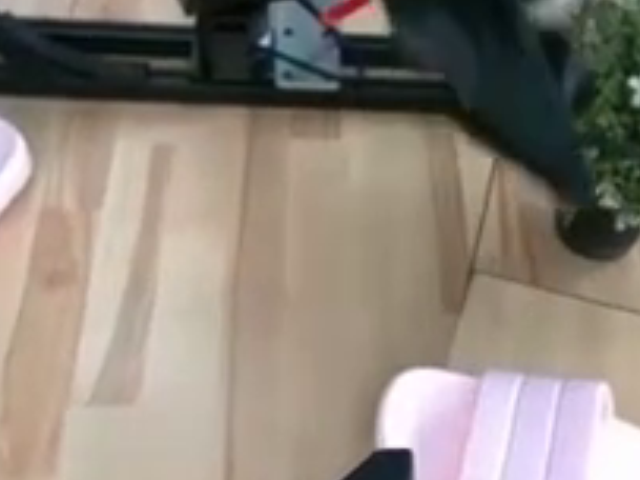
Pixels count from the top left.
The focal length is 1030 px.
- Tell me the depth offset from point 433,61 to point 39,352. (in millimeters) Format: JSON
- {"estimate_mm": 311}
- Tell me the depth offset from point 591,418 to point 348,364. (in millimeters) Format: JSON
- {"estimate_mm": 156}
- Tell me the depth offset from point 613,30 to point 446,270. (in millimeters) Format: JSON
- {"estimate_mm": 130}
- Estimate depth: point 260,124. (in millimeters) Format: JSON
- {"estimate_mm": 835}
